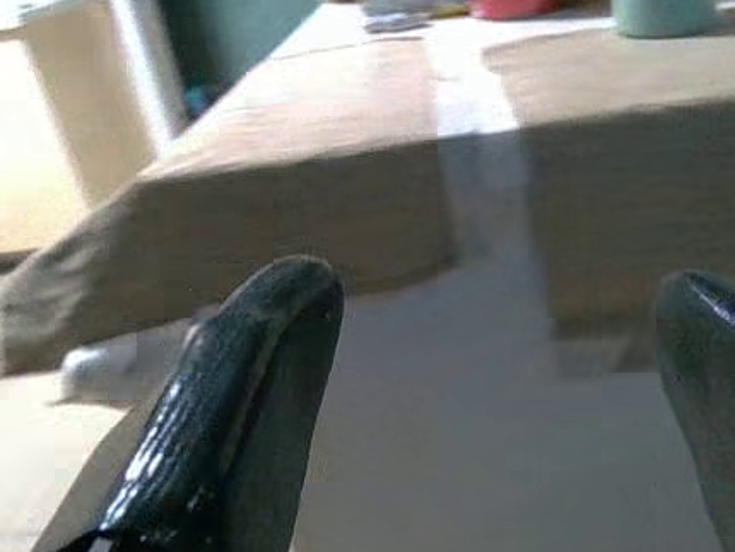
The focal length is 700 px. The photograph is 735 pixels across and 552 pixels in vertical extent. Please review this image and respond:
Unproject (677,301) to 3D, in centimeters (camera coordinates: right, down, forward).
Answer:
(4.3, 0.4, 9.0)

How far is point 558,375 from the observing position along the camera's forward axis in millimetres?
424

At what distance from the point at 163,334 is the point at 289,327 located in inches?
13.23

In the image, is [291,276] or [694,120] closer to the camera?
[291,276]

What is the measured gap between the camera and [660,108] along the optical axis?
1.087 ft

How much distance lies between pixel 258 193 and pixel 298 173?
2.4 centimetres

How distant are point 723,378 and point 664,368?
0.021 m

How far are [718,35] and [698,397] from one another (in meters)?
0.447

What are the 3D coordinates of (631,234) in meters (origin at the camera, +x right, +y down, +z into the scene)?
(0.145, -0.022, 0.361)

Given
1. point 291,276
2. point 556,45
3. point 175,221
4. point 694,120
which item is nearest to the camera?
point 291,276

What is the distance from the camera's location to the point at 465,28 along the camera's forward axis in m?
0.636

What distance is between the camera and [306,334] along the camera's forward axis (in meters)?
0.088

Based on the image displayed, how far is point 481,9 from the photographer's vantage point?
0.641 m

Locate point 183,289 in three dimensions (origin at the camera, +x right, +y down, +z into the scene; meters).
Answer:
(-0.100, 0.007, 0.391)

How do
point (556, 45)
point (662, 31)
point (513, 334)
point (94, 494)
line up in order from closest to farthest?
point (94, 494), point (513, 334), point (662, 31), point (556, 45)

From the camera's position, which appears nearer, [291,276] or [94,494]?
[94,494]

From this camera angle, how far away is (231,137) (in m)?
0.429

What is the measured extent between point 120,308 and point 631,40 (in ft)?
1.274

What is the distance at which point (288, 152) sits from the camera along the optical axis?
37.6 cm

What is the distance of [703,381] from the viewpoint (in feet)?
0.277

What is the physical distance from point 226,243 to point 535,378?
20.5 centimetres

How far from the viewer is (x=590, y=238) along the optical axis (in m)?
0.366
